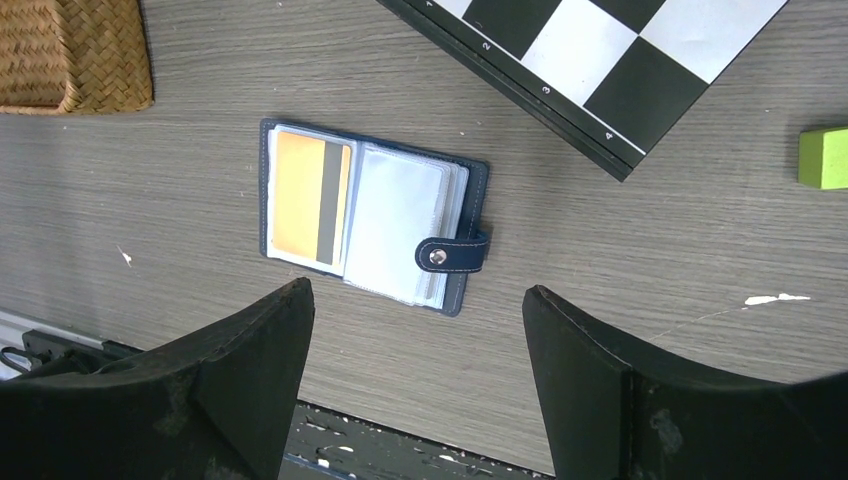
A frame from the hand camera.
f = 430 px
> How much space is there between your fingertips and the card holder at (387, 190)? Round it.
5 inches
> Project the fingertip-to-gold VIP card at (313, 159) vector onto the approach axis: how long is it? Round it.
6 inches
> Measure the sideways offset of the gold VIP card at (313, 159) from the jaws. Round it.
Left: 3 inches
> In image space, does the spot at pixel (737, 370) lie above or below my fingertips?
Below
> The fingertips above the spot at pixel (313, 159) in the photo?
No
